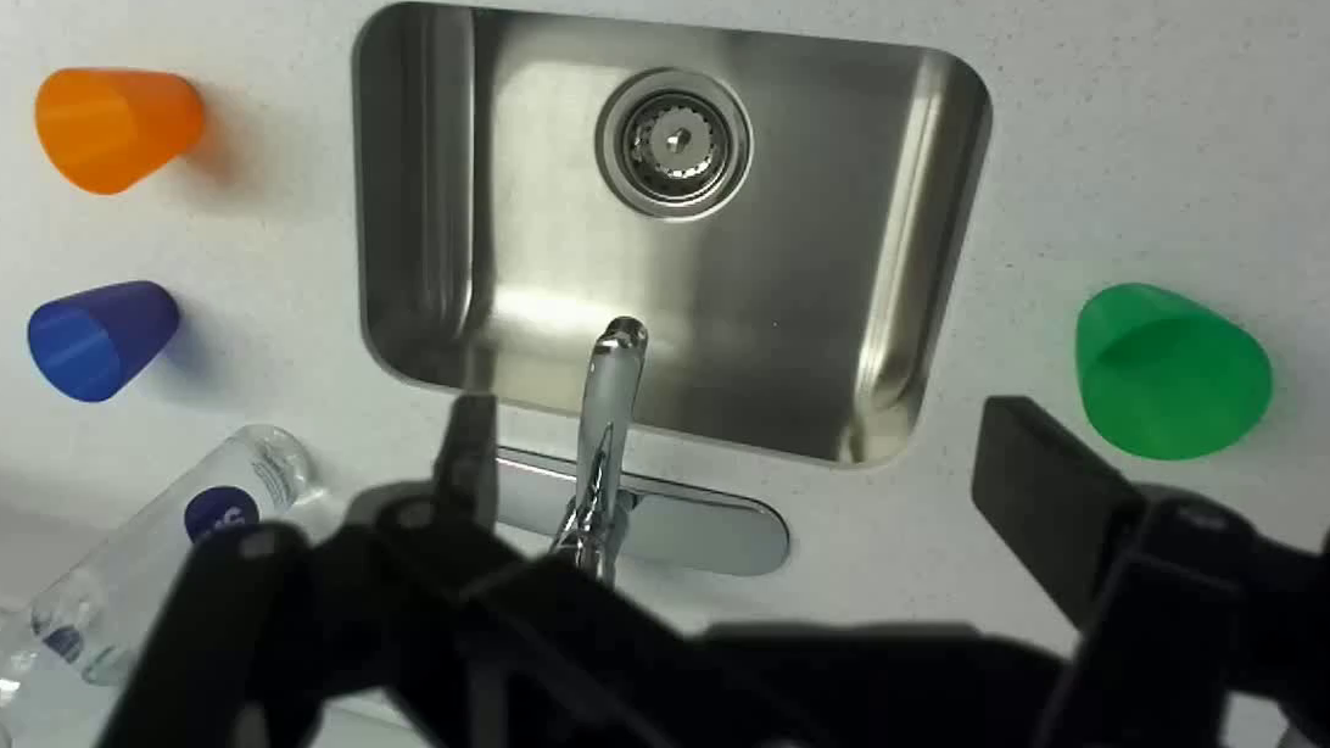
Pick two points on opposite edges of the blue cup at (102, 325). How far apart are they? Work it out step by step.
Actual size ≈ 7.3 cm
Edges: (92, 289), (121, 388)
Size in the image = √((121 - 92)² + (388 - 289)²) = 103 px
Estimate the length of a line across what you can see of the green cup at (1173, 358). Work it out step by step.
Actual size ≈ 8.0 cm
Edges: (1128, 451), (1200, 306)
Size in the image = √((1200 - 1128)² + (451 - 306)²) = 162 px
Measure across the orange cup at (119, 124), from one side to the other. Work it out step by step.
Actual size ≈ 7.5 cm
Edges: (119, 70), (119, 191)
Size in the image = 191 - 70 = 121 px
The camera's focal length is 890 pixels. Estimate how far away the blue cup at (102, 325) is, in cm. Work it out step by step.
Depth = focal length × actual size / size in the image = 890 × 7.3 / 103 = 63.1 cm
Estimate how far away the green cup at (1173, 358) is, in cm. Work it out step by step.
Depth = focal length × actual size / size in the image = 890 × 8.0 / 162 = 44.0 cm
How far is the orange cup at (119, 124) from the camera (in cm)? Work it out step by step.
Depth = focal length × actual size / size in the image = 890 × 7.5 / 121 = 55.2 cm
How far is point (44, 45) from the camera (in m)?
0.63
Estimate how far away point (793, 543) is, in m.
0.62
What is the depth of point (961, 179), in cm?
58.9
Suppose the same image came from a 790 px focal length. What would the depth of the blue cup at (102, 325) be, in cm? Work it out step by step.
Depth = focal length × actual size / size in the image = 790 × 7.3 / 103 = 56.0 cm
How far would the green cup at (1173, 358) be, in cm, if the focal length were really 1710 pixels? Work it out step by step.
Depth = focal length × actual size / size in the image = 1710 × 8.0 / 162 = 84.4 cm
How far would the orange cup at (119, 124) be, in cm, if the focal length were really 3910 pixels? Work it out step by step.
Depth = focal length × actual size / size in the image = 3910 × 7.5 / 121 = 242.4 cm
